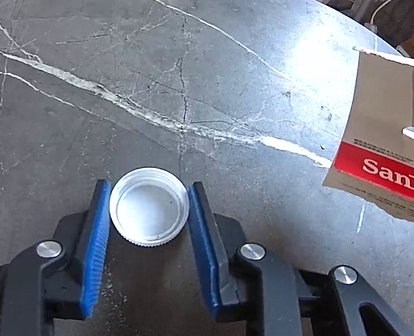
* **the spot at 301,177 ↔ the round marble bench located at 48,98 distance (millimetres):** 136
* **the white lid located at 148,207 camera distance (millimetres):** 124
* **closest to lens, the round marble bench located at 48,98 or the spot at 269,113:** round marble bench located at 48,98
